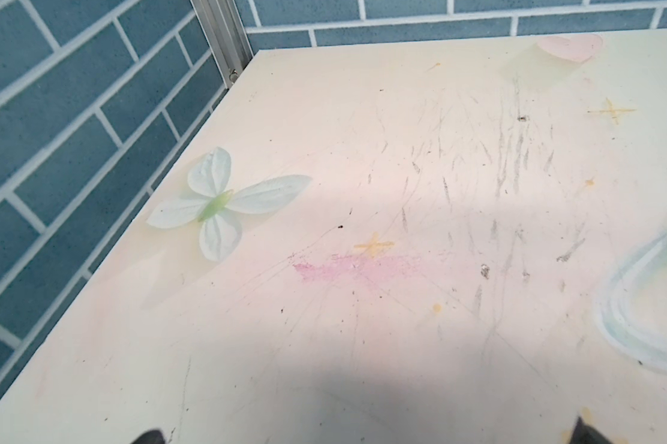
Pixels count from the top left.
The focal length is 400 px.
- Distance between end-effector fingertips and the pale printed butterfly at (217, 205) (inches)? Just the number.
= 8.7
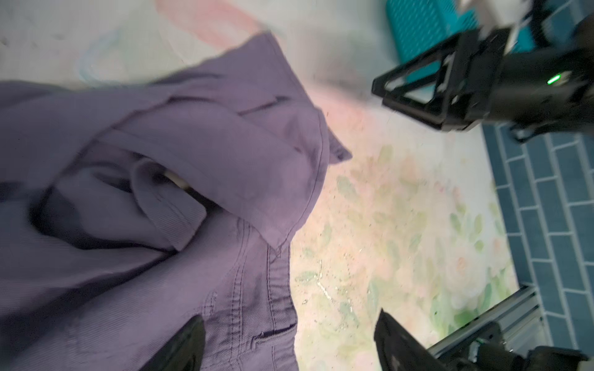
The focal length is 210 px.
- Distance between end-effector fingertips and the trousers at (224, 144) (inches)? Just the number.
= 7.7
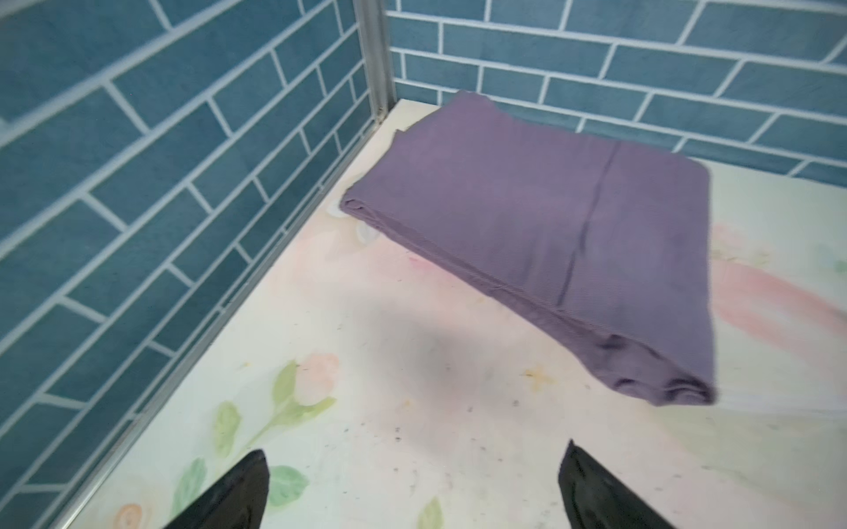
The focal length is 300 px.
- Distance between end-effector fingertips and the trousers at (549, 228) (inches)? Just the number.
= 11.2
